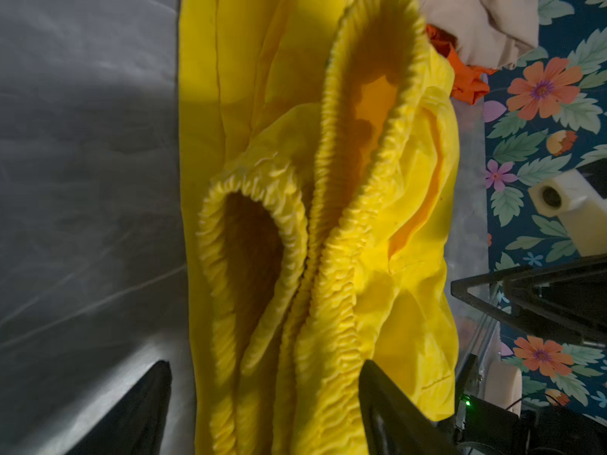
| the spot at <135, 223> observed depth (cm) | 9.5 |
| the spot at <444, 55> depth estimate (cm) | 27.7 |
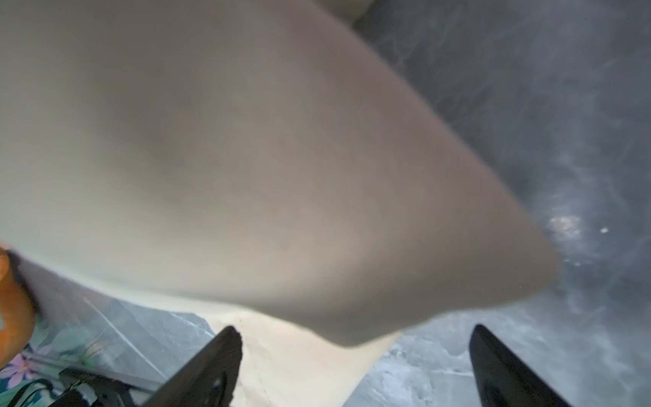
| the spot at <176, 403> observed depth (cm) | 6.8 |
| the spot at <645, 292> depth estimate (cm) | 8.4 |
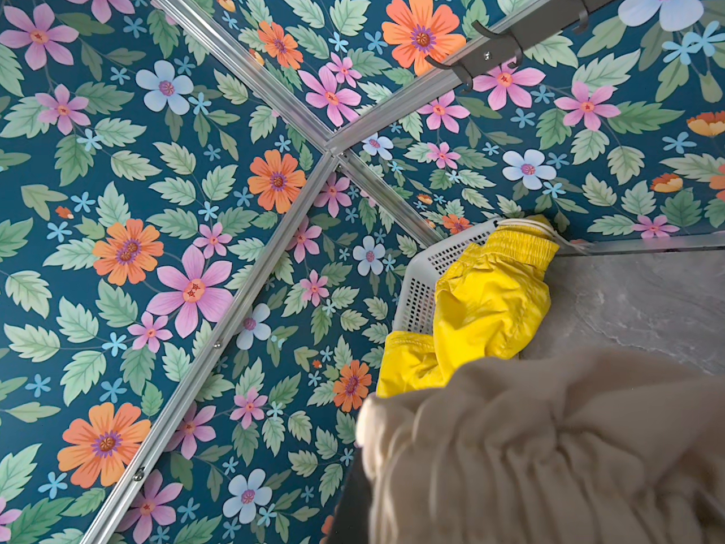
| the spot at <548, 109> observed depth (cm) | 49.9 |
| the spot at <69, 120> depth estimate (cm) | 61.2 |
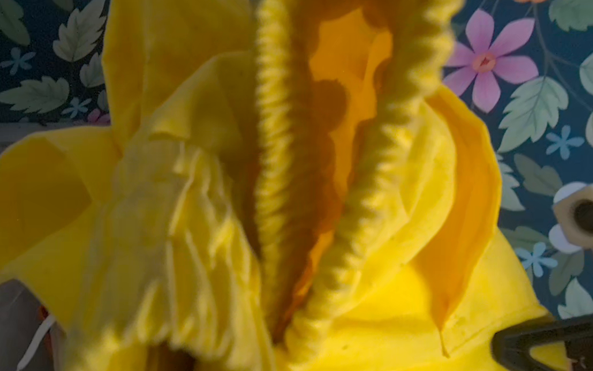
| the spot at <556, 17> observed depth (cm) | 46.2 |
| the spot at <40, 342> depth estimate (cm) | 25.0 |
